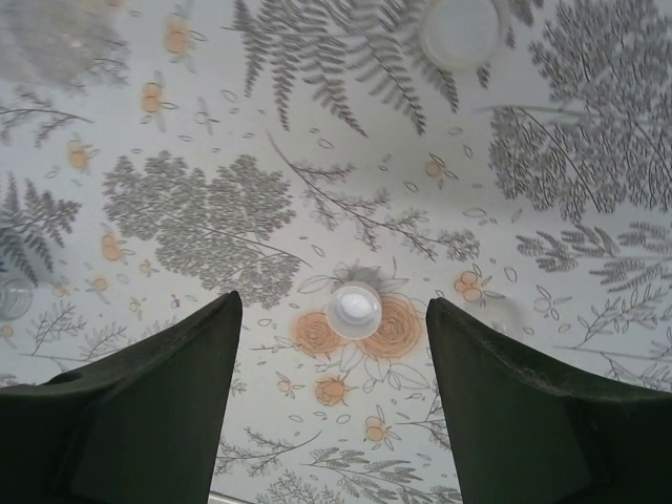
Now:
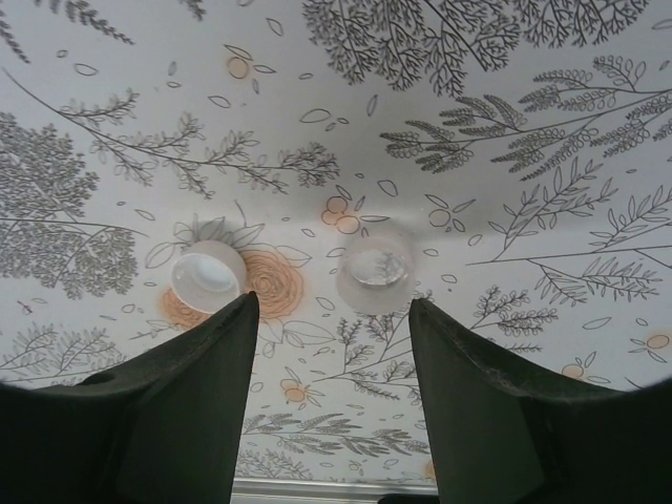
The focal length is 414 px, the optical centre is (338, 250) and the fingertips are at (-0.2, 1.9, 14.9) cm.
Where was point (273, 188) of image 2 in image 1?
[426, 254]
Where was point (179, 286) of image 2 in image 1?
[328, 310]
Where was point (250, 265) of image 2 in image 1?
[384, 308]
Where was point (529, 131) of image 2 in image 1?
[620, 258]
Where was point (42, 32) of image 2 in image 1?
[308, 115]
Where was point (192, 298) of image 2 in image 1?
[336, 325]
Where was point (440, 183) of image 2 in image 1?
[549, 279]
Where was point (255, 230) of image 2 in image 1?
[399, 282]
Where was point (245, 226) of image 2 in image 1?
[392, 277]
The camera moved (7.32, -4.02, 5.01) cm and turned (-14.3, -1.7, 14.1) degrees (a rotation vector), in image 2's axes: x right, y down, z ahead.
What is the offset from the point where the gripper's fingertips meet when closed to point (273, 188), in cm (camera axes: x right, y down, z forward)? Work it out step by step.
Match in image 1: (426, 254)
Lens distortion: small
Corrected for the turn = (426, 254) rotated by (14.3, 1.7, -14.1) degrees = (427, 125)
Parallax in x = 427 - 273 = 154 px
Pixels from centre = 427 - 338 = 89 px
Depth = (focal length · move right - pixels from centre · move ahead) / parallax = (414 · 7.32 - 89 · 5.01) / 154 = (3030.48 - 445.89) / 154 = 2584.59 / 154 = 16.8 cm
Right of the camera = (x - centre x) · depth / focal length = (273 - 338) · 16.8 / 414 = -2.6 cm
Down from the camera = (y - centre y) · depth / focal length = (188 - 250) · 16.8 / 414 = -2.5 cm
From the fingertips = (right, down, depth) - fingertips = (-2.6, -2.5, 16.8) - (-0.2, 1.9, 14.9) = (-2.4, -4.4, 1.9) cm
If I closed now, would that point be between the fingertips? no
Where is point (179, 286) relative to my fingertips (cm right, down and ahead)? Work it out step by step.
Match in image 1: (328, 310)
Lens distortion: small
Corrected for the turn = (328, 310) rotated by (14.3, 1.7, -14.1) degrees = (342, 206)
Parallax in x = 342 - 179 = 163 px
Pixels from centre = 342 - 338 = 4 px
Depth = (focal length · move right - pixels from centre · move ahead) / parallax = (414 · 7.32 - 4 · 5.01) / 163 = (3030.48 - 20.04) / 163 = 3010.44 / 163 = 18.5 cm
Right of the camera = (x - centre x) · depth / focal length = (179 - 338) · 18.5 / 414 = -7.1 cm
Down from the camera = (y - centre y) · depth / focal length = (286 - 250) · 18.5 / 414 = 1.6 cm
From the fingertips = (right, down, depth) - fingertips = (-7.1, 1.6, 18.5) - (-0.2, 1.9, 14.9) = (-6.9, -0.3, 3.6) cm
If I closed now, would that point be between the fingertips? no
